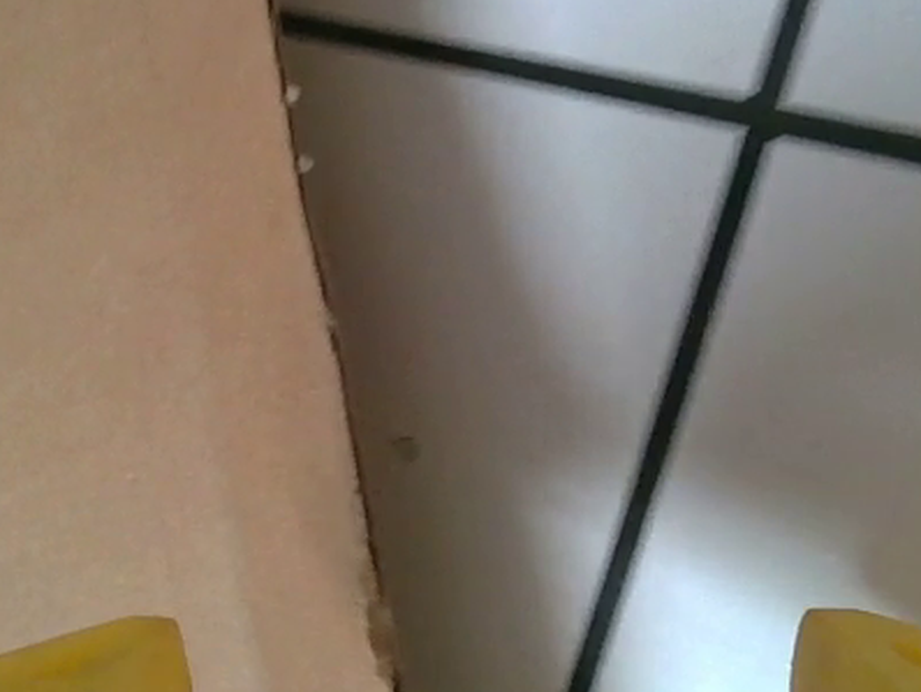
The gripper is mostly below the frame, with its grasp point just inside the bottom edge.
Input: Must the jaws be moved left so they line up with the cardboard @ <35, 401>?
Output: Yes
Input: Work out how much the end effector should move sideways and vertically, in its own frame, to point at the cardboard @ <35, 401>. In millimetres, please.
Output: 92 mm to the left / 26 mm down
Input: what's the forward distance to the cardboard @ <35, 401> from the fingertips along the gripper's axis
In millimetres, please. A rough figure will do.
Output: 93 mm
